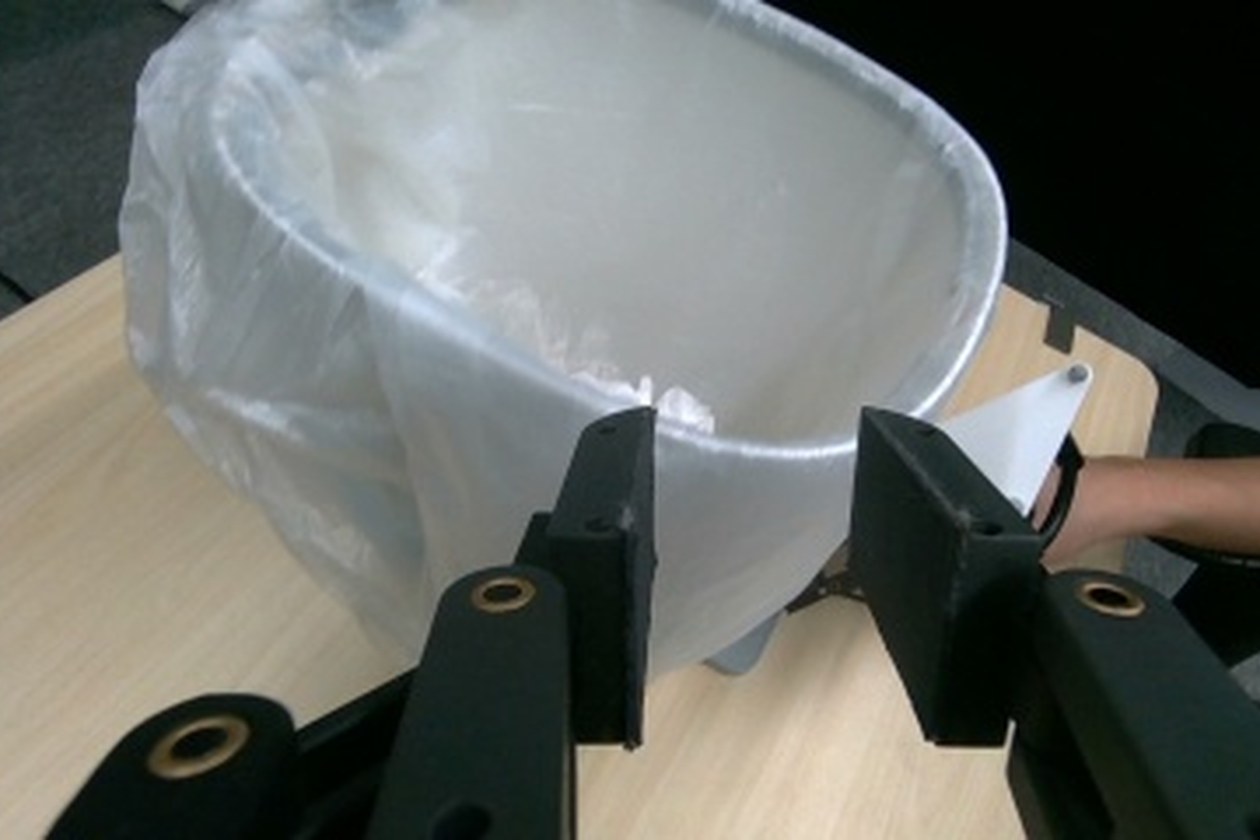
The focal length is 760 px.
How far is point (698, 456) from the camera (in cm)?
15.9
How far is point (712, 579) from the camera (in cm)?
19.2
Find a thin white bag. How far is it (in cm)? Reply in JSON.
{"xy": [281, 348], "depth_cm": 17.3}
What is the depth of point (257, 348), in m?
0.175
